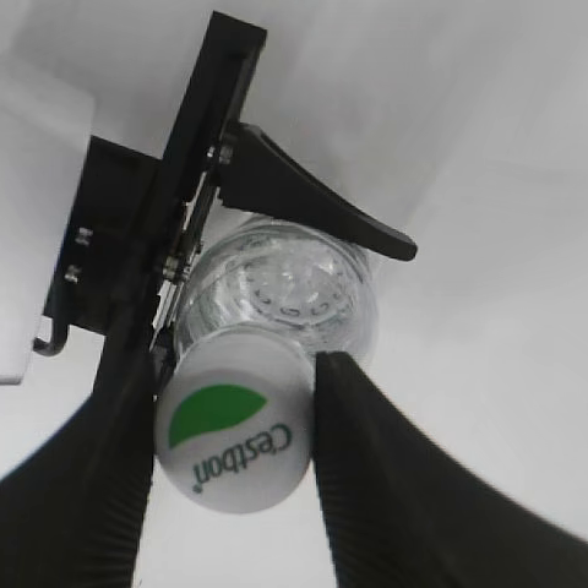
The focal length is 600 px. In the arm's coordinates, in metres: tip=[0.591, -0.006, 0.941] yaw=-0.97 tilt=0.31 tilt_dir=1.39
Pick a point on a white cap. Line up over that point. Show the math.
White cap: pixel (234, 442)
Going straight down, the gripper lands at: (237, 397)
Error right in the picture: about 0.002 m
Error up in the picture: about -0.002 m
Picture right, in the arm's axes = (cos(yaw), sin(yaw)) = (cos(-0.97), sin(-0.97)) = (0.565, -0.825)
Picture up, in the arm's axes = (-sin(yaw), cos(yaw)) = (0.825, 0.565)
Move = error right * picture right + error up * picture up = 0.002 * (0.565, -0.825) + (-0.002) * (0.825, 0.565) = (-0.001, -0.003) m
New position = tip + move = (0.591, -0.006) + (-0.001, -0.003) = (0.590, -0.009) m
Length of the move = sqrt((-0.001)^2 + (-0.003)^2) = 0.003 m
Lined up before the move (within 0.02 m)? 0.003 < 0.02, so yes
